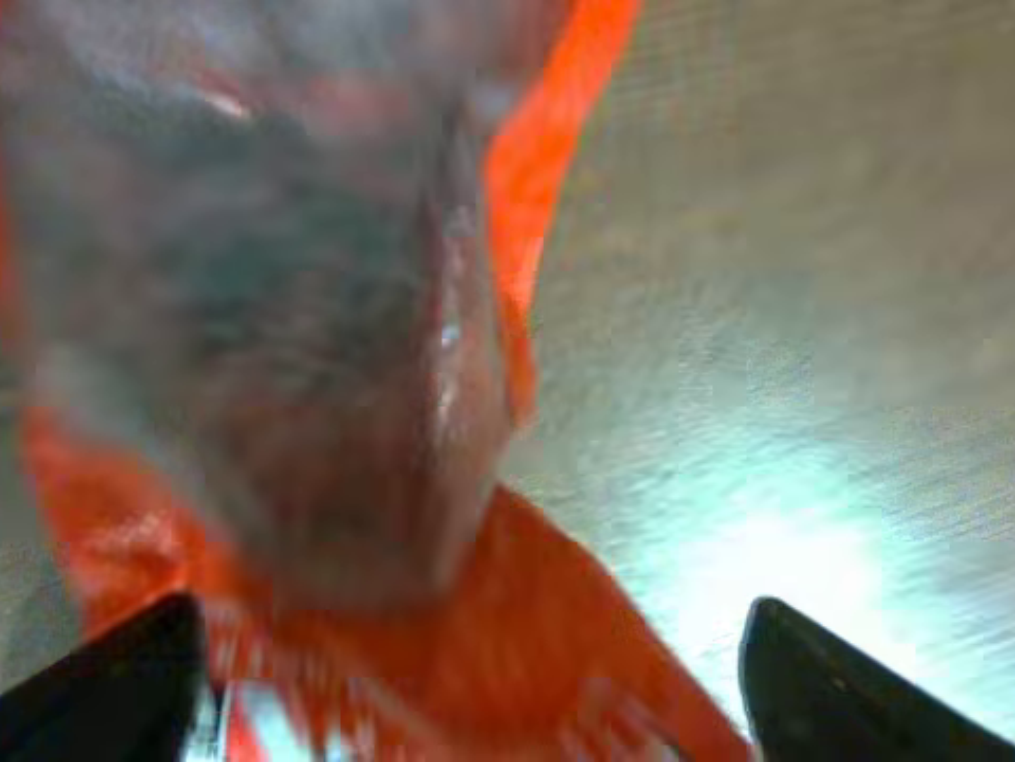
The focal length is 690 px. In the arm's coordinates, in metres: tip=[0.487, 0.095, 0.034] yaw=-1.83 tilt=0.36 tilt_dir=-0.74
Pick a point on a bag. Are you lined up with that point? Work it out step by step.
Bag: pixel (256, 172)
Where the gripper would land: (440, 552)
Error right in the image: about -0.031 m
Error up in the image: about 0.066 m
Image right, in the arm's axes = (cos(yaw), sin(yaw)) = (cos(-1.83), sin(-1.83)) = (-0.256, -0.967)
Image up, in the arm's axes = (-sin(yaw), cos(yaw)) = (0.967, -0.256)
Move = error right * image right + error up * image up = -0.031 * (-0.256, -0.967) + 0.066 * (0.967, -0.256) = (0.072, 0.013) m
Target = tip + move = (0.487, 0.095) + (0.072, 0.013) = (0.559, 0.108) m
Distance to move = sqrt(0.072^2 + 0.013^2) = 0.073 m
Lined up (within 0.02 m)? 0.073 >= 0.02, so no
